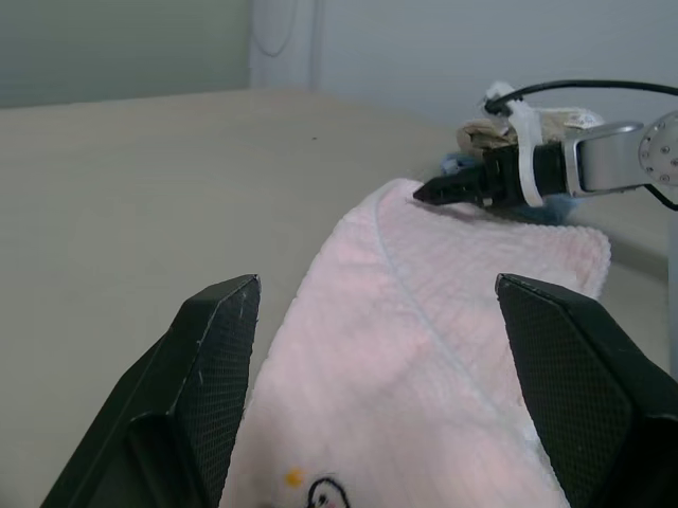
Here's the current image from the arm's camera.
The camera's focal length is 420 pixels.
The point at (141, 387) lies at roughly 6.3 centimeters from the camera.
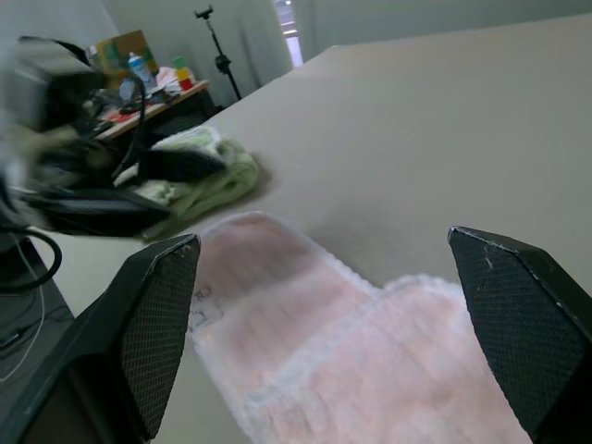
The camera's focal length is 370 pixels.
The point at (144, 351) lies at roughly 6.6 centimeters from the camera.
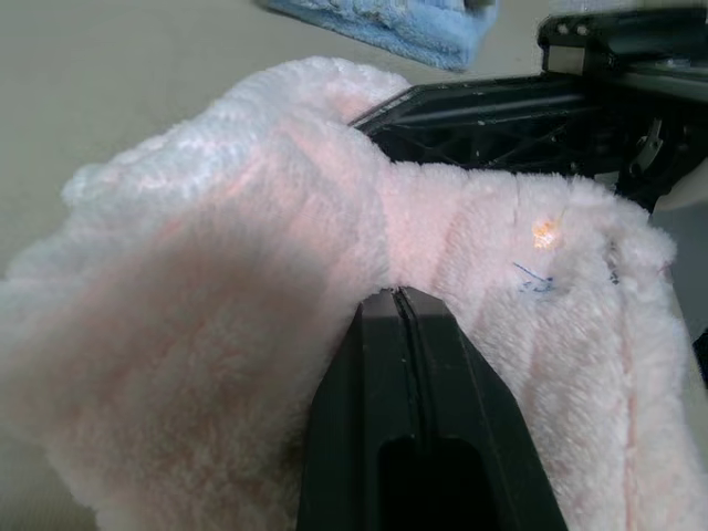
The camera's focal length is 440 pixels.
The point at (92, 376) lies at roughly 6.4 centimeters from the camera.
